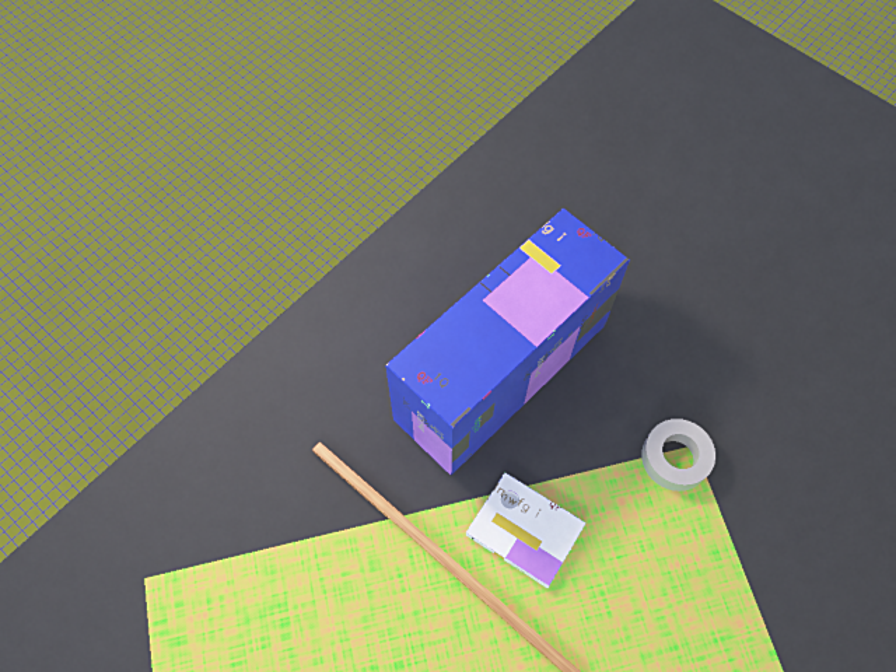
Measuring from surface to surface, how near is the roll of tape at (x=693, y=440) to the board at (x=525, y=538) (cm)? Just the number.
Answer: 7.5
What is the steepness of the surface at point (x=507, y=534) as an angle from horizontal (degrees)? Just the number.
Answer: 0
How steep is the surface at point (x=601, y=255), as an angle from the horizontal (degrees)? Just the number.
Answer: 0
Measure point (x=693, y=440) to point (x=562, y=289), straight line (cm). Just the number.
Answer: 18.4
